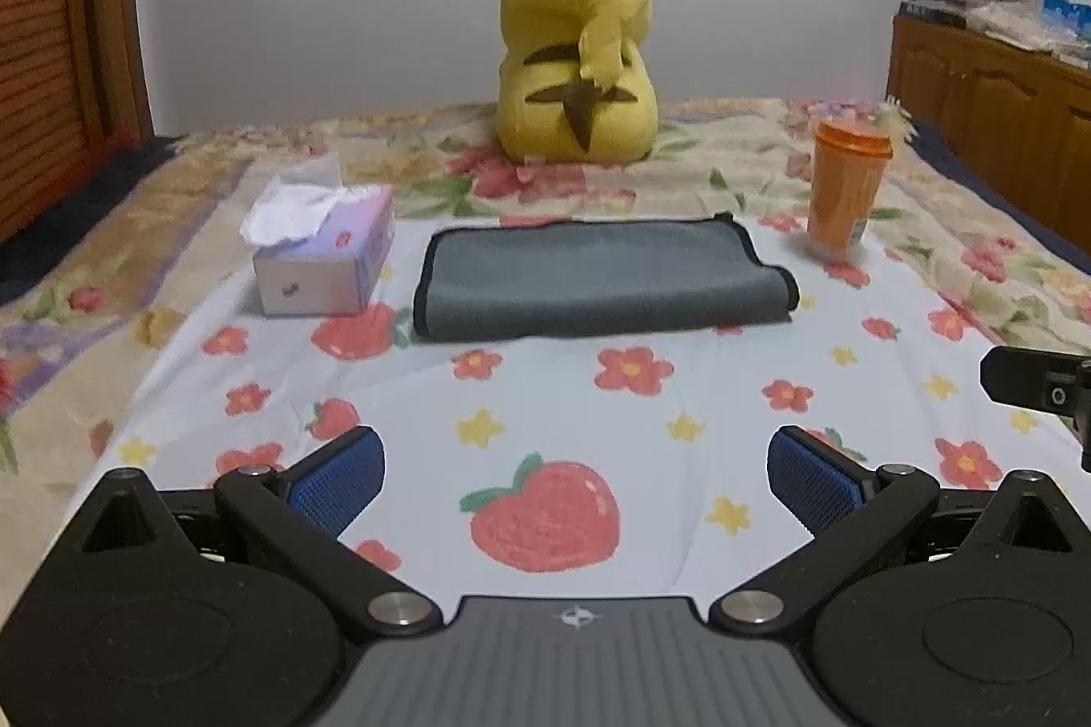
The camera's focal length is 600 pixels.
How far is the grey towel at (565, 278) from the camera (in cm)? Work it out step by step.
Physical size ≈ 29.3 cm
Edges: (418, 286), (781, 268)
Size in the image = sqrt((781 - 418)^2 + (286 - 268)^2) = 363 px
Distance from the camera = focal length * physical size / size in the image = 600 * 29.3 / 363 = 48.4 cm
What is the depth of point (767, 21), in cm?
170.7
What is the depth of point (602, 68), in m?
0.733
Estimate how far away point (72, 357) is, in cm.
36.5
